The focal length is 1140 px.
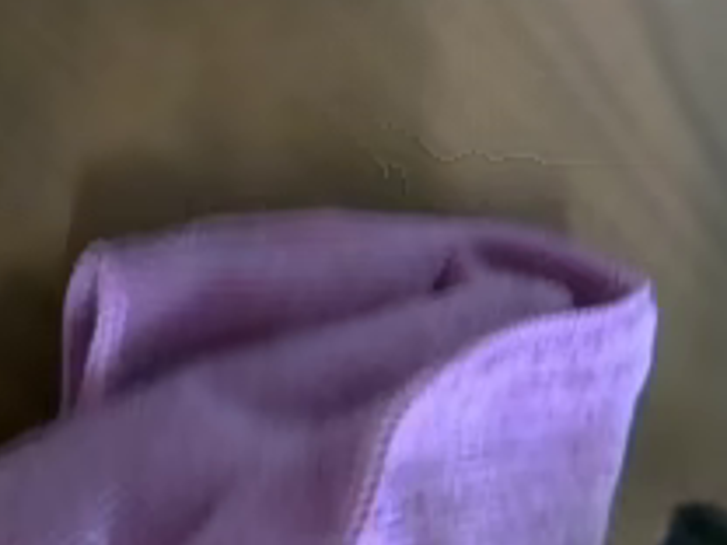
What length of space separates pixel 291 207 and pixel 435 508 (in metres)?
0.070

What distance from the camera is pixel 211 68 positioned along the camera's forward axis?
0.771ft

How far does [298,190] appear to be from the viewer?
25.4 centimetres

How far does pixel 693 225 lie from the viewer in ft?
1.136

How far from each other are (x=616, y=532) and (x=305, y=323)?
148 millimetres

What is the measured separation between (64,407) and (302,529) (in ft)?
0.170

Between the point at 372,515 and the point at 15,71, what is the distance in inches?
4.08

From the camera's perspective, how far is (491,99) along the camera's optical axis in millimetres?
289

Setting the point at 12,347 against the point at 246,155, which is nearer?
the point at 12,347

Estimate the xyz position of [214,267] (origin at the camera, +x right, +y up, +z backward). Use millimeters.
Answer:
(-29, 1, -221)

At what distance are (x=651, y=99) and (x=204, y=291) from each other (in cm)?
16.2

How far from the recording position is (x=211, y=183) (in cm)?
23.9

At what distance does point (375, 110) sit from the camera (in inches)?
10.47

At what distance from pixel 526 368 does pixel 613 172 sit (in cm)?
10.9

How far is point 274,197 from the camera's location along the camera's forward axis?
0.250m

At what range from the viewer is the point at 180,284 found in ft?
0.708

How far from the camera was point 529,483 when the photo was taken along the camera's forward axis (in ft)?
0.800

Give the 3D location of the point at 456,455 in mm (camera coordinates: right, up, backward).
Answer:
(16, -34, -224)

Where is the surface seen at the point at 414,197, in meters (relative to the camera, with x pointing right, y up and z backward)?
(0.011, 0.018, -0.277)

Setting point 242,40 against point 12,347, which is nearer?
point 12,347
